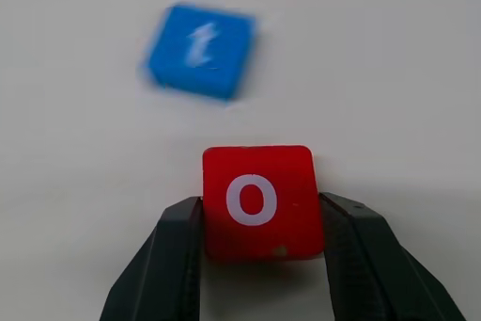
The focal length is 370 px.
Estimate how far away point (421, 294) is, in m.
0.062
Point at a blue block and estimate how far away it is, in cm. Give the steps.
Position in the image: (199, 56)
Opposite edges: (157, 40), (246, 60)
Size in pixels = √((246 - 157)² + (60 - 40)²) = 91 px
Actual size ≈ 3.2 cm
Distance = focal length · actual size / size in pixels = 370 · 3.2 / 91 = 13.0 cm
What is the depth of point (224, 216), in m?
0.095
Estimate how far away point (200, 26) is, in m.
0.129
